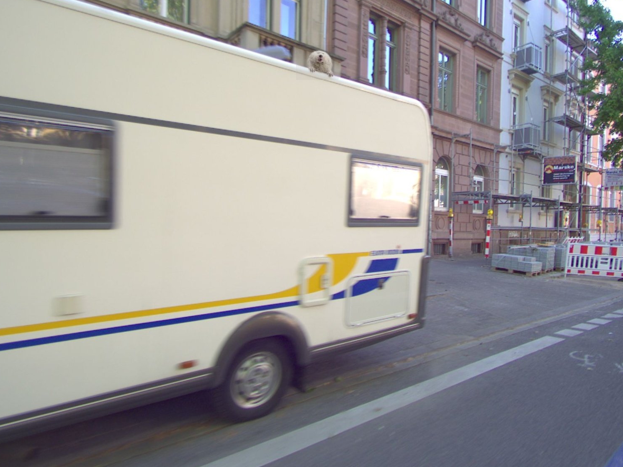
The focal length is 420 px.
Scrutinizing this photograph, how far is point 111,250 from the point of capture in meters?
2.54

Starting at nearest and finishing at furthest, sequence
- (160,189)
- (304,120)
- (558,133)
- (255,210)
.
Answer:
(160,189), (255,210), (304,120), (558,133)

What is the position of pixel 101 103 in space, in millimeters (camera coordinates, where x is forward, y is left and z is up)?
(2439, 1241, 737)

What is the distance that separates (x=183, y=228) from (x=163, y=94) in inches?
33.1

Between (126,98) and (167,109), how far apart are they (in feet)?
0.82

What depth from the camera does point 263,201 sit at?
316cm

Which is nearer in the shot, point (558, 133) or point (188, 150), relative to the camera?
point (188, 150)

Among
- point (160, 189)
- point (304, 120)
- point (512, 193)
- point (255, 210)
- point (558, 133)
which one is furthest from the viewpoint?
point (558, 133)

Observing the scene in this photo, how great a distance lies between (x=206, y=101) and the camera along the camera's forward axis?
283cm

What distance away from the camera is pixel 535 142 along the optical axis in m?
18.1

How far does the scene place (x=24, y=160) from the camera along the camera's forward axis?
2.25 m

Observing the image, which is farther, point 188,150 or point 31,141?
point 188,150

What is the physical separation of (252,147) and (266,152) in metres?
0.12

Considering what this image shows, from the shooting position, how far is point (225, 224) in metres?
3.00

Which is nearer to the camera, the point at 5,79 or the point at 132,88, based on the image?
the point at 5,79

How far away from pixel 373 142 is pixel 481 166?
15.5m

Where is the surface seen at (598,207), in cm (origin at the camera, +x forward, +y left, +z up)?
(2522, -1737, 150)

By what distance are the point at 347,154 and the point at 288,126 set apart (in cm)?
65

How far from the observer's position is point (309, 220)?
345 centimetres

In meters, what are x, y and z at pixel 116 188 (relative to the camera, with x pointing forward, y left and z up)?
(2.50, 1.18, 0.26)

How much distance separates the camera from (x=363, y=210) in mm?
3884

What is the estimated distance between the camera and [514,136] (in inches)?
730

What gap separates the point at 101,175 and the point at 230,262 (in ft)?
3.37
